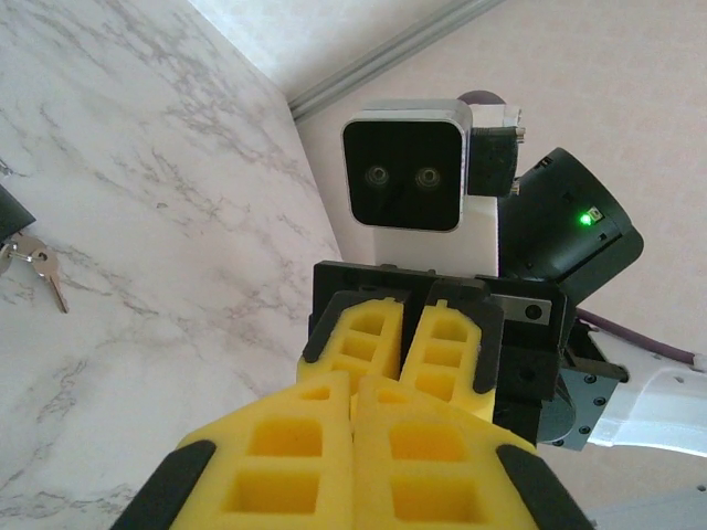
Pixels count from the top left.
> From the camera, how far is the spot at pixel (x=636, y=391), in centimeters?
The spot at pixel (x=636, y=391) sits about 24.1 cm away.
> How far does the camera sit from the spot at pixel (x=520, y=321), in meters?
0.166 m from the camera.
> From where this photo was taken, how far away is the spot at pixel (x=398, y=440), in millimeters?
It's about 72 mm away.
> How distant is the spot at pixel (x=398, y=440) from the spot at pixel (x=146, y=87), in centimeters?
Around 46.8 cm, point to point.
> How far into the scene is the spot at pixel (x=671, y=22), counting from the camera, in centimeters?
It's about 67.5 cm away.
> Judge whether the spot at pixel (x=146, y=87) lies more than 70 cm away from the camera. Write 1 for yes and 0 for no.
0
